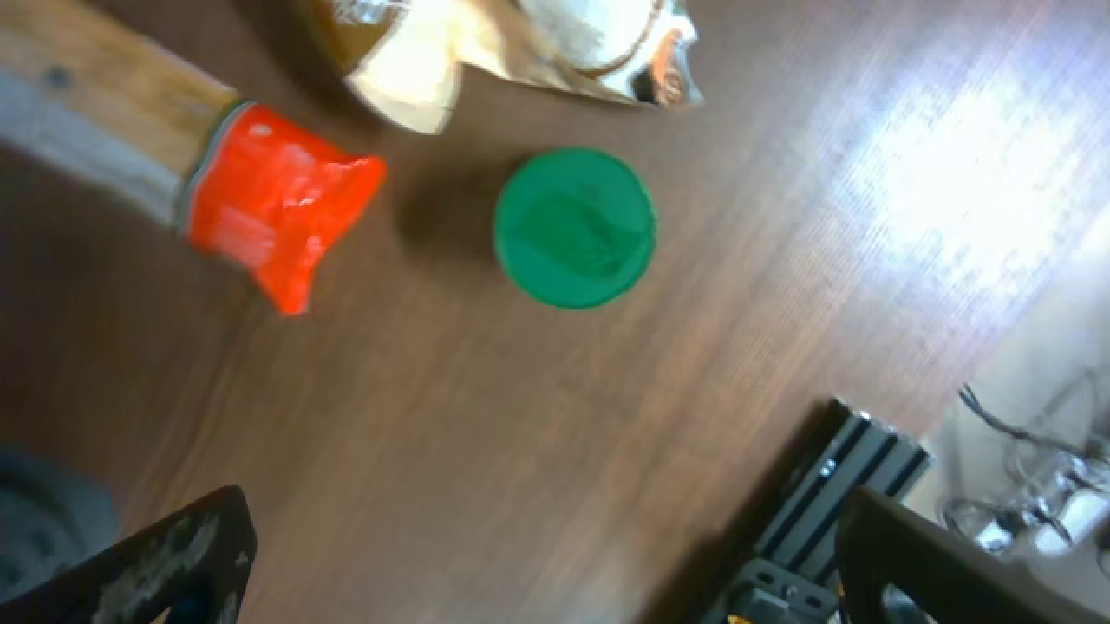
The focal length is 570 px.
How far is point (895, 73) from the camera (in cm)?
28.7
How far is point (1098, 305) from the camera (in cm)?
115.1
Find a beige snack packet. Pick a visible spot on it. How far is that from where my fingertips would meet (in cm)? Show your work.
Where the fingertips would meet: pixel (548, 517), depth ≈ 9.5 cm
Beige snack packet: pixel (599, 49), depth ≈ 25.2 cm
Forward = object depth - fingertip depth = 25.2 - 9.5 = 15.7 cm
Right of the fingertips ≈ 2.2 cm
Down from the fingertips ≈ -15.2 cm
Straight-line distance = √(forward² + right² + down²) = √(15.7² + 2.2² + (-15.2)²) = 22.0 cm
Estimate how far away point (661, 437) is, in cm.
34.2
